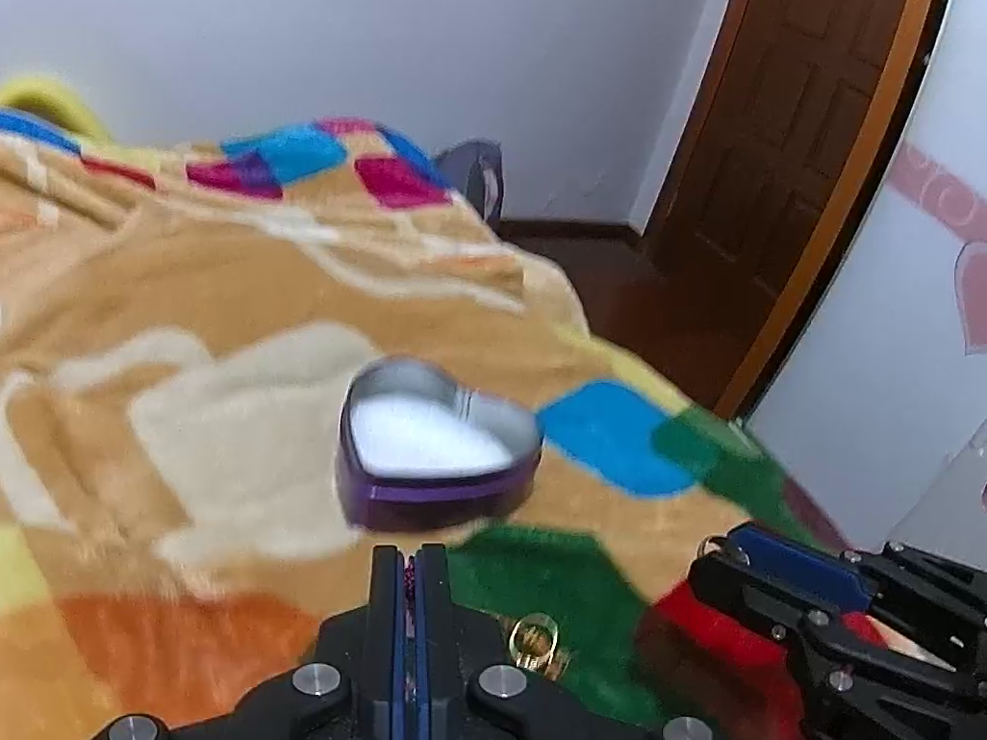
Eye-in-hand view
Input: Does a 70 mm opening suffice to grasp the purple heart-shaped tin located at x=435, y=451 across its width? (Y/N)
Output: N.
